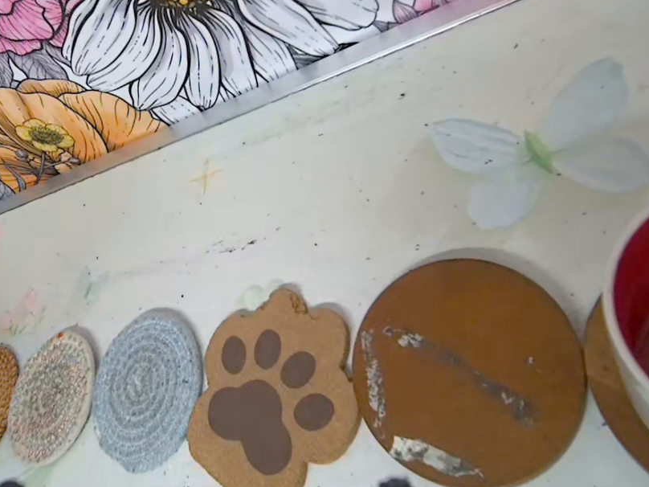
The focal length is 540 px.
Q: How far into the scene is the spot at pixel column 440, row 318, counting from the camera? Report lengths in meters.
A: 0.316 meters.
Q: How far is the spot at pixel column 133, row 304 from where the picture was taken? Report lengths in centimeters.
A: 44.0 centimeters.
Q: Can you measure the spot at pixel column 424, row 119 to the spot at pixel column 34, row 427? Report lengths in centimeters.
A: 38.2 centimeters.
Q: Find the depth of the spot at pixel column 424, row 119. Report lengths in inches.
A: 15.3 inches.
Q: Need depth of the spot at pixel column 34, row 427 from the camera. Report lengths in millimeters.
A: 423 millimeters.
